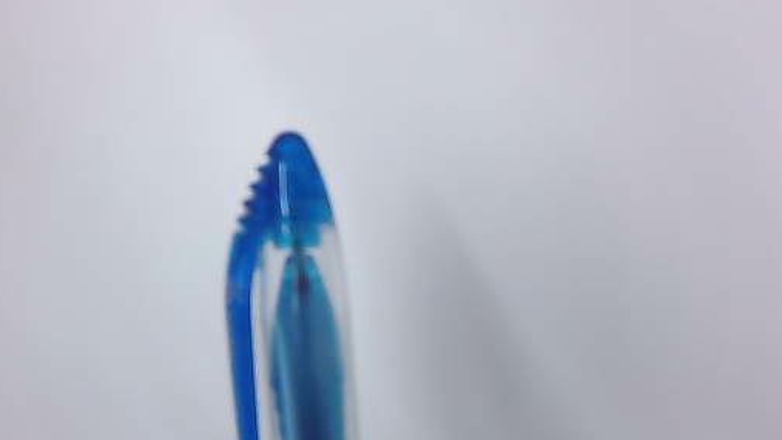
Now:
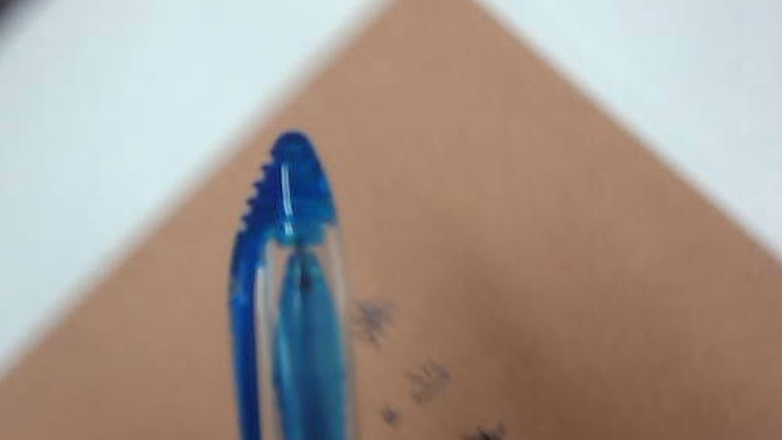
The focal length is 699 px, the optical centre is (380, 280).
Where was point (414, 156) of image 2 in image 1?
out of view
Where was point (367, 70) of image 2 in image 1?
out of view
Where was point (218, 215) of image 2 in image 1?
out of view
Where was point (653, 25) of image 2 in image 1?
out of view
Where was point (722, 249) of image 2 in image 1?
out of view
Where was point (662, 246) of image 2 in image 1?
out of view
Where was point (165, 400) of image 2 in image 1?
out of view
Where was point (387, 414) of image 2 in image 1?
out of view
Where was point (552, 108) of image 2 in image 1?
out of view
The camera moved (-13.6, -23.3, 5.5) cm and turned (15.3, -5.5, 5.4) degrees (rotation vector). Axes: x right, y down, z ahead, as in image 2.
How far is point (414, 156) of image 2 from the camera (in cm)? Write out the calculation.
Same point in image 1: out of view, so can't triangulate
Depth ≈ 19.8 cm
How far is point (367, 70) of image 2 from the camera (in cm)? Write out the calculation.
Same point in image 1: out of view, so can't triangulate
Depth ≈ 20.8 cm
